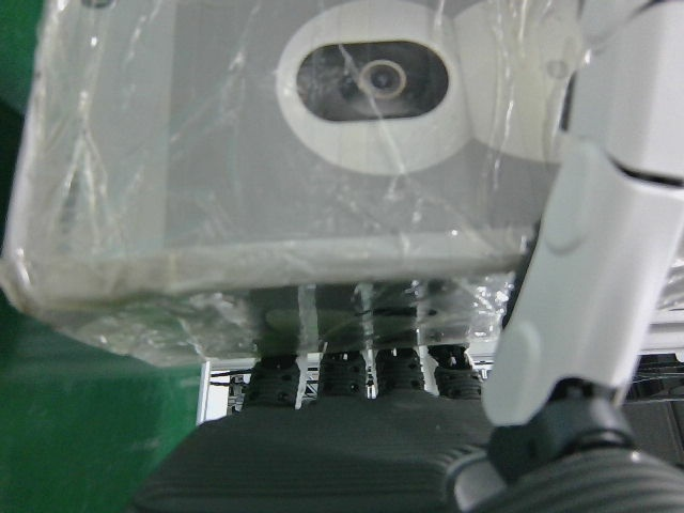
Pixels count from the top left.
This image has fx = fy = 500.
3D dist pixel (143,96) to the box at (267,160) (mm):
32
the box at (267,160) distance to camera (mm):
102
distant one of pixel (622,70), pixel (340,210):
pixel (340,210)
distance from camera to pixel (175,80) (mm):
109
pixel (404,29) ↔ pixel (340,210) distance (mm):
49
depth of pixel (404,29) (mm):
115
sensor-to-pixel (52,197) distance (mm):
99
